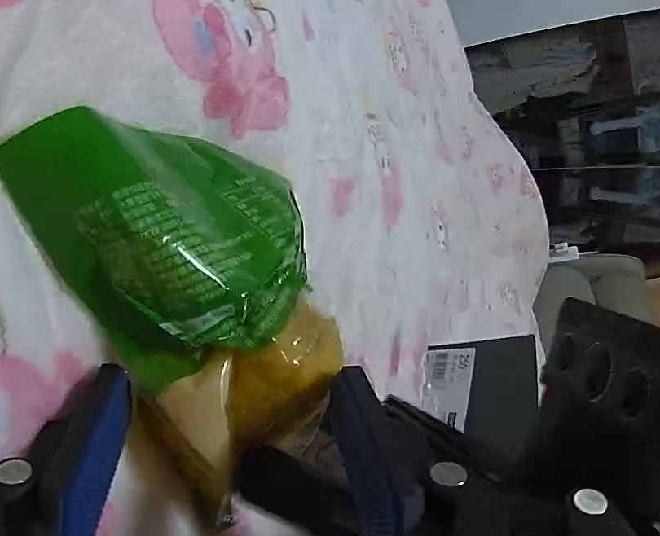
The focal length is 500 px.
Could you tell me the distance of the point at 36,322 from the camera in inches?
2.92

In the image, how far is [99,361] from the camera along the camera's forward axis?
9.0cm

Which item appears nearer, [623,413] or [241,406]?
[241,406]

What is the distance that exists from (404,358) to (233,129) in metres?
0.226

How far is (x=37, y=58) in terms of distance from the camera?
7.6 cm

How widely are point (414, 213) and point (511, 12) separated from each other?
1.777 m

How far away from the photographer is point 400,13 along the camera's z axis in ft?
1.830

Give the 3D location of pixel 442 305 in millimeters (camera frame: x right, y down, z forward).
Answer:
(106, 35, 461)

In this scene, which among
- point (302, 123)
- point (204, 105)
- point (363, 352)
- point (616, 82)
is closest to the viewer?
point (204, 105)

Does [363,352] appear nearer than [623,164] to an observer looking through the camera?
Yes

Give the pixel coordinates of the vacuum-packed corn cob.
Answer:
(181, 280)

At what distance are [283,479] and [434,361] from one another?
0.332 m

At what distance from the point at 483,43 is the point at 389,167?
1.818m

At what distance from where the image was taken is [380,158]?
33.0 cm

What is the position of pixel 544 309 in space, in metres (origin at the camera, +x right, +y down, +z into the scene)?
(0.685, 0.133, 1.479)

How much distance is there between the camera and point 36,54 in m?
0.076

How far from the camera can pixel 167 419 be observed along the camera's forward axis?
0.329ft

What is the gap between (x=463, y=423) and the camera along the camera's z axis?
386mm
